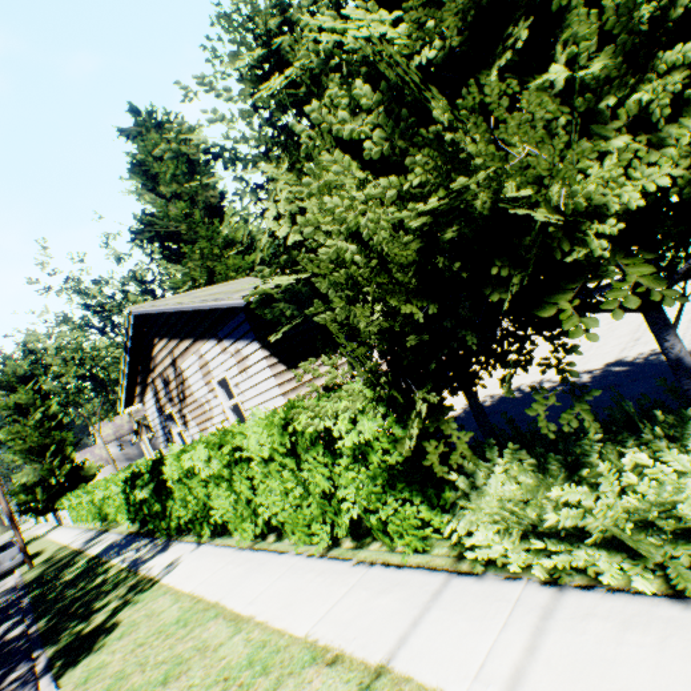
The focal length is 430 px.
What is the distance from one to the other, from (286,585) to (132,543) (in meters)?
11.1

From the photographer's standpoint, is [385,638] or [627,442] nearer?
[627,442]

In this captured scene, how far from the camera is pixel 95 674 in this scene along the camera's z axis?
664cm

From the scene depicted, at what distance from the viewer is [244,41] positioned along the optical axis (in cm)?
399

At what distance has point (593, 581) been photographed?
3.46m

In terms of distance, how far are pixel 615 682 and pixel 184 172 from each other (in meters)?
5.56

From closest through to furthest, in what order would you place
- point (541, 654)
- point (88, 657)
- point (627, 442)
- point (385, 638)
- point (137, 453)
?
1. point (541, 654)
2. point (627, 442)
3. point (385, 638)
4. point (88, 657)
5. point (137, 453)

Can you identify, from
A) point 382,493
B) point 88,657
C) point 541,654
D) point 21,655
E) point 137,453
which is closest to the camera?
point 541,654

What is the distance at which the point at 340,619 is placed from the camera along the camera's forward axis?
480cm

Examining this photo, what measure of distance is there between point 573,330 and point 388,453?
330 cm

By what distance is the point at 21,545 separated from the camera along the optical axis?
21130 millimetres

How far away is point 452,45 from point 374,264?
6.65 ft

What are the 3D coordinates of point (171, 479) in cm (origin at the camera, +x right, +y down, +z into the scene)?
(-419, 321, 1094)

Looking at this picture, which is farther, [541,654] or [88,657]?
[88,657]

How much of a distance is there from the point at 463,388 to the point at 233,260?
63.8ft

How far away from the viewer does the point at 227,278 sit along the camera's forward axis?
22293mm

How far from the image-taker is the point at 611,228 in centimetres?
229

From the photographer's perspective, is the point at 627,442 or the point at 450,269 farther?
the point at 627,442

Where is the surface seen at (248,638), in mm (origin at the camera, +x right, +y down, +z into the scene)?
(-1123, 3428, 5403)

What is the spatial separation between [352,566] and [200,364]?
819 cm

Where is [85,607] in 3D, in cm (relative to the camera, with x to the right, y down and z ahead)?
(-567, 571, 1026)

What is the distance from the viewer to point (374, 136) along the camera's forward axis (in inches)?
100.0

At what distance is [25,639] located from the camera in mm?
10673
